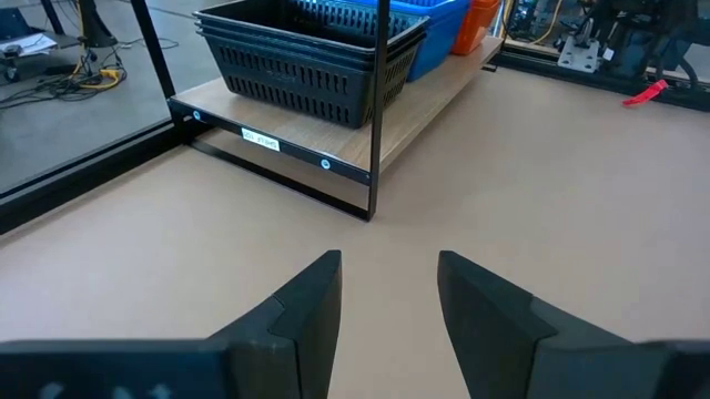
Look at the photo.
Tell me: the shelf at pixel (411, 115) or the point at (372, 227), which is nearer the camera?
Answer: The point at (372, 227)
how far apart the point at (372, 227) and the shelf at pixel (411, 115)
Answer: 4.5 inches
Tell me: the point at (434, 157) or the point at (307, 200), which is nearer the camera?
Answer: The point at (307, 200)
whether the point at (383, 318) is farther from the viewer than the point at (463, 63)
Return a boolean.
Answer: False
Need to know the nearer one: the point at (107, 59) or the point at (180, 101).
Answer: The point at (180, 101)
